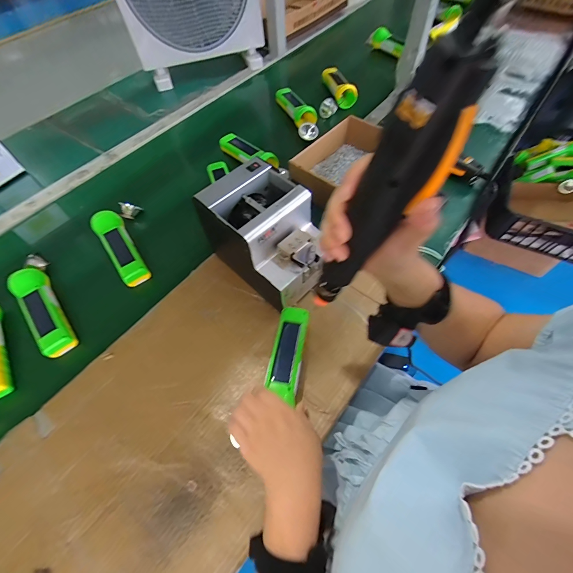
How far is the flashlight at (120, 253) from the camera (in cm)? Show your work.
Opposite edges: (99, 211), (142, 283)
Real size across the view ≈ 15.6 cm
Size in the image = √((142 - 99)² + (283 - 211)²) = 84 px
Focal length ≈ 300 px
Depth = focal length · real size / size in the image = 300 · 15.6 / 84 = 55.7 cm
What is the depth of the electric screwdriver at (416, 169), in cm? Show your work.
Opposite edges: (459, 44), (328, 303)
Real size across the view ≈ 22.6 cm
Size in the image = √((459 - 328)² + (303 - 44)²) = 290 px
Depth = focal length · real size / size in the image = 300 · 22.6 / 290 = 23.4 cm
